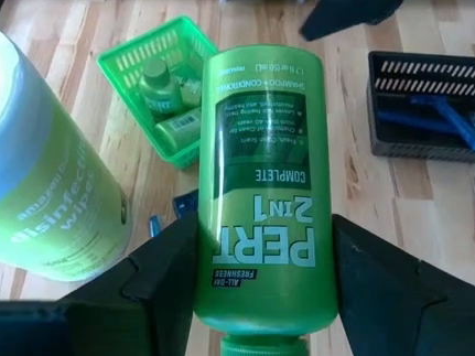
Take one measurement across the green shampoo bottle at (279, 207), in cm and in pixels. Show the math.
Real span ≈ 3.6 cm
Endpoints: (198, 207), (330, 207)
Span in pixels = 330 - 198 = 132 px
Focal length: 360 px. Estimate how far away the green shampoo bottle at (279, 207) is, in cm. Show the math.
Distance = focal length × real span / span in pixels = 360 × 3.6 / 132 = 9.8 cm
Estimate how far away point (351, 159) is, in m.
0.387
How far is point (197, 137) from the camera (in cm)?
34.5
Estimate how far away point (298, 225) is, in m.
0.090
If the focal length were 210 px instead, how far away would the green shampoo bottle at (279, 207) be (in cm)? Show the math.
Distance = focal length × real span / span in pixels = 210 × 3.6 / 132 = 5.7 cm
